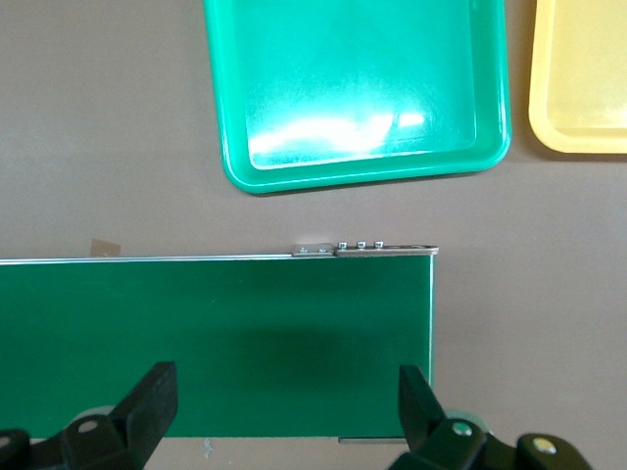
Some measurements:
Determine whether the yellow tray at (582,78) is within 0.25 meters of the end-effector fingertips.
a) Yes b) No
b
